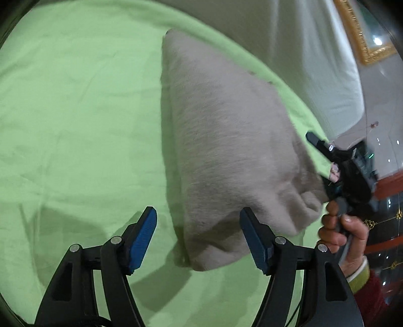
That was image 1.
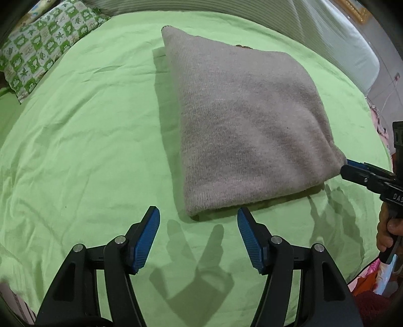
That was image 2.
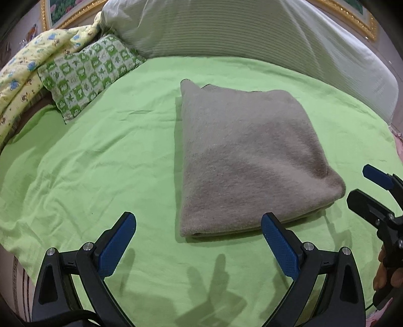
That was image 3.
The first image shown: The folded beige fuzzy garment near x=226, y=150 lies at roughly 12.5 cm from the camera.
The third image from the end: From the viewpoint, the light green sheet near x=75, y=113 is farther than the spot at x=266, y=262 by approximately 6.0 cm.
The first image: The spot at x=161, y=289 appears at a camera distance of 11.5 cm.
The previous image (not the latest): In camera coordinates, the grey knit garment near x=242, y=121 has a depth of 13.3 cm.
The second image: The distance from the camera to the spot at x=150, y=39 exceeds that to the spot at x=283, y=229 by 10.2 cm.
